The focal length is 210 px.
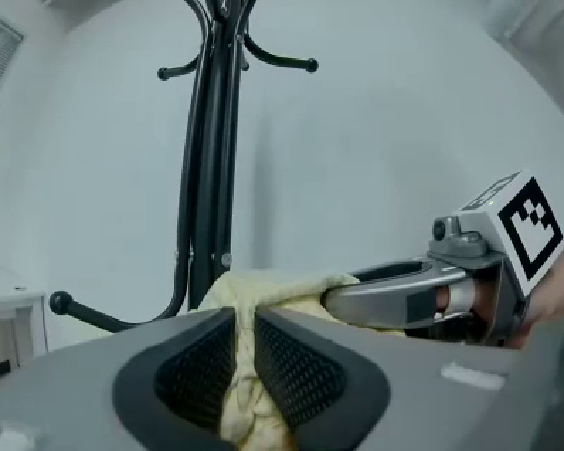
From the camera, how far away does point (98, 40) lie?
73.3 cm

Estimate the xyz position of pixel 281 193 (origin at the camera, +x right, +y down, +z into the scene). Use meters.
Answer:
(-0.001, -0.092, 0.614)

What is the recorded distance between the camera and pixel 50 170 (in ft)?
2.263

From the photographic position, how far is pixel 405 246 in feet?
1.929

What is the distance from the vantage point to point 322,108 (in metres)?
0.621

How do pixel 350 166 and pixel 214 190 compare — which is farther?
pixel 350 166

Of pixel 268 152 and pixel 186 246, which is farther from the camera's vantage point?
pixel 268 152

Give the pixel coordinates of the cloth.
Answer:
[262,414]

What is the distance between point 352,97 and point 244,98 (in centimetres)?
35.6

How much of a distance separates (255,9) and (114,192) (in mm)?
1001

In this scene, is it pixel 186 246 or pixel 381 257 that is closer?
pixel 186 246

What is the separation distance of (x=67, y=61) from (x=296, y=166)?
1755mm

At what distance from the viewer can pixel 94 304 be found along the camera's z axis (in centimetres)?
63.5

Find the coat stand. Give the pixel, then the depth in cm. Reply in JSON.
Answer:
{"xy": [213, 129], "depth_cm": 19.2}

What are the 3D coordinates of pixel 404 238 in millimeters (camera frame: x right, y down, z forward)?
(350, 42, 589)

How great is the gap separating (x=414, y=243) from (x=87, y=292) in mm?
1184

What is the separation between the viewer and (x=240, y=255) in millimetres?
611

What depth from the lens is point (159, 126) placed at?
2.149 feet

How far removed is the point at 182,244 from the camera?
0.189 m
